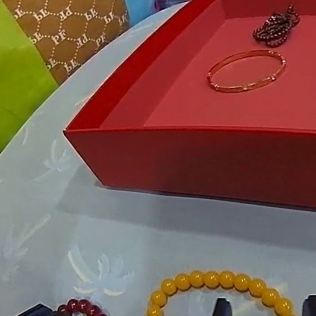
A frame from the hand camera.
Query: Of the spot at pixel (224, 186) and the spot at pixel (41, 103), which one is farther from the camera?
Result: The spot at pixel (41, 103)
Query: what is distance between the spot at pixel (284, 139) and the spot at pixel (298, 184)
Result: Approximately 2.8 centimetres
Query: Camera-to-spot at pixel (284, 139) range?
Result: Approximately 12.3 centimetres
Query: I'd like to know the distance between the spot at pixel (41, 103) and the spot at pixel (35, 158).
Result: Approximately 11.4 centimetres
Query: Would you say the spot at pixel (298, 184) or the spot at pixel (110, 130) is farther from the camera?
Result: The spot at pixel (110, 130)
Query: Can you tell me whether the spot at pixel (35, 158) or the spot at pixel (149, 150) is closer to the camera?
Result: The spot at pixel (149, 150)
